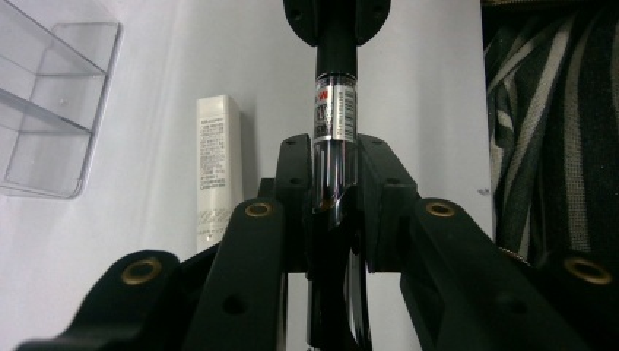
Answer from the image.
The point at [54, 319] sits 0.18 m from the camera.
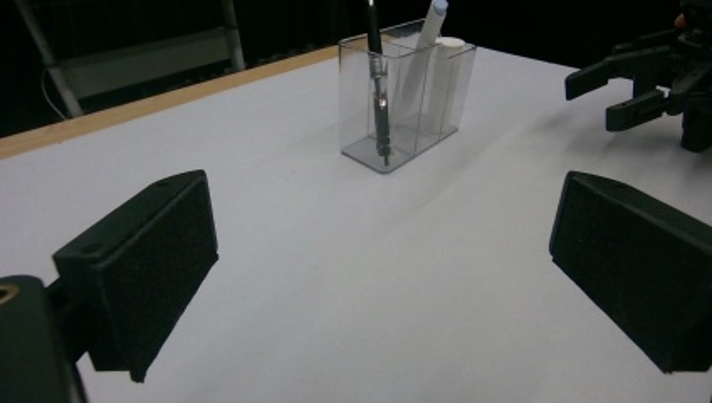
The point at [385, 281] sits 0.23 m from the camera.
